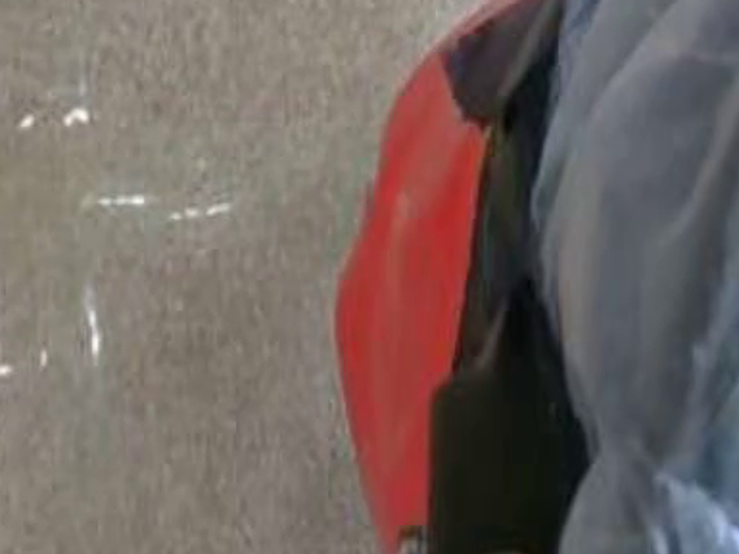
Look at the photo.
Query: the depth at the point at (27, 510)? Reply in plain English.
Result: Seen from the camera, the point at (27, 510) lies at a depth of 34.3 centimetres.
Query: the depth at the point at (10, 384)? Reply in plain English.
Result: Seen from the camera, the point at (10, 384) lies at a depth of 35.2 centimetres.
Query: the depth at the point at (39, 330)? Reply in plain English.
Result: Seen from the camera, the point at (39, 330) lies at a depth of 35.9 centimetres.
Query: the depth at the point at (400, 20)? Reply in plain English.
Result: Seen from the camera, the point at (400, 20) lies at a depth of 42.8 centimetres.
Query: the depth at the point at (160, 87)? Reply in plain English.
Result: Seen from the camera, the point at (160, 87) lies at a depth of 39.1 centimetres.
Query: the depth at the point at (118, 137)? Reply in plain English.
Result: Seen from the camera, the point at (118, 137) lies at a depth of 38.2 centimetres.
